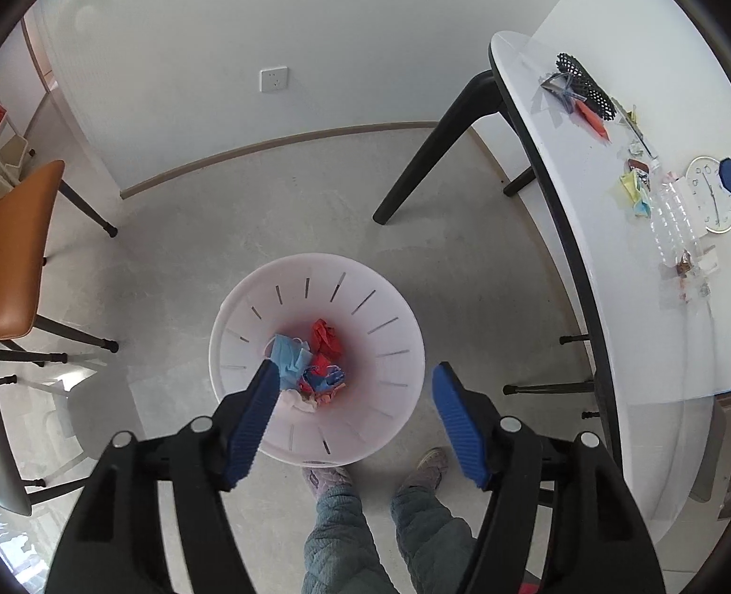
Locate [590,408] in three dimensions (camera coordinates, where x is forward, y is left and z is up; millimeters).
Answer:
(1080, -1163, -570)

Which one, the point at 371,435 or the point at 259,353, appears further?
the point at 259,353

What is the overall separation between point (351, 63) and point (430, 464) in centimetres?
133.3

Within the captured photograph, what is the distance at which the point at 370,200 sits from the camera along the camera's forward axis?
1035mm

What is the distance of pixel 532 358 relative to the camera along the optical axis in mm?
1045

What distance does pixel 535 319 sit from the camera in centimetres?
110.3

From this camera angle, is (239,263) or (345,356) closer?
(345,356)

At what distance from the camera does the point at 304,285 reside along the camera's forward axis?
0.41 meters

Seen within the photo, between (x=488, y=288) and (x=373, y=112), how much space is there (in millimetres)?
853

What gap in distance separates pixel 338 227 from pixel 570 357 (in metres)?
1.20

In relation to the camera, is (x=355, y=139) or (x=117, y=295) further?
(x=355, y=139)

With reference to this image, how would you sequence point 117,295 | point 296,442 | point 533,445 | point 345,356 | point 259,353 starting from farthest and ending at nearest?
point 117,295, point 345,356, point 259,353, point 296,442, point 533,445

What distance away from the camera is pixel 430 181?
1.14m

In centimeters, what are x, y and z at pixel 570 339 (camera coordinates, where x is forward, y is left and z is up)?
(108.2, -94.2, -19.4)

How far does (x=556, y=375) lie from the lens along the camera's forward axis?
3.484 feet

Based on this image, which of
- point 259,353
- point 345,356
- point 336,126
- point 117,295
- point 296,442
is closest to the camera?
point 296,442

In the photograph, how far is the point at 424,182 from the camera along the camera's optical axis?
1.13m

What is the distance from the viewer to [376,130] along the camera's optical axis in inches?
45.17

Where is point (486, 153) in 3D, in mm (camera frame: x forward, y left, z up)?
(1320, -653, 763)

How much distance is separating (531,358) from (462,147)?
104.9cm

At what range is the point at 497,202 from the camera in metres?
1.22

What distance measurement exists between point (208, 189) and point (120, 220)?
1.233 ft

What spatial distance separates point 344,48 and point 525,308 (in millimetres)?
1196
